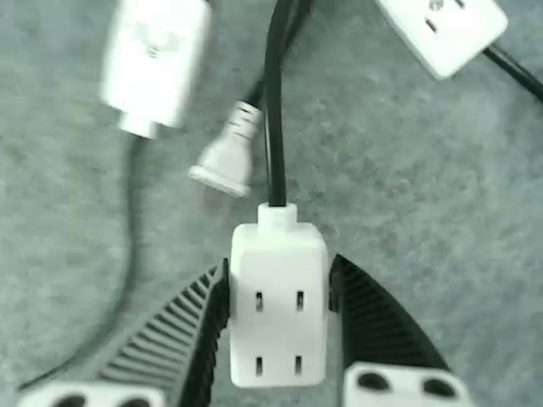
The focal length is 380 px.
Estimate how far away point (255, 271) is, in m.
0.106
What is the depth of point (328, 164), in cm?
17.5
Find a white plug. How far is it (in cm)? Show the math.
Pixel: (223, 169)
Endpoints: (215, 188), (255, 108)
Size in the image = √((255 − 215)² + (188 − 108)²) = 89 px
Physical size ≈ 4.0 cm
Depth = focal length × physical size ÷ size in the image = 380 × 4.0 ÷ 89 = 17.1 cm
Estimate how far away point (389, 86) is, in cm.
17.5
